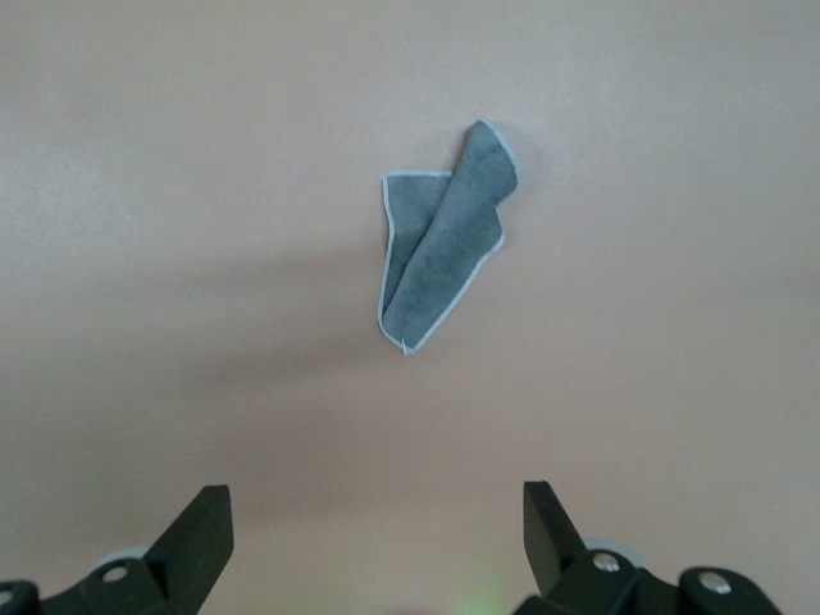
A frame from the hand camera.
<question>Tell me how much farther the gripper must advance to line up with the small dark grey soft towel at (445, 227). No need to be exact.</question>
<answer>0.36 meters.</answer>
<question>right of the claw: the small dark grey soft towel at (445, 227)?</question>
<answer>Yes.</answer>
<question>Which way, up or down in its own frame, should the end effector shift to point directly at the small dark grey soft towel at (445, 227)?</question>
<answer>Up.</answer>
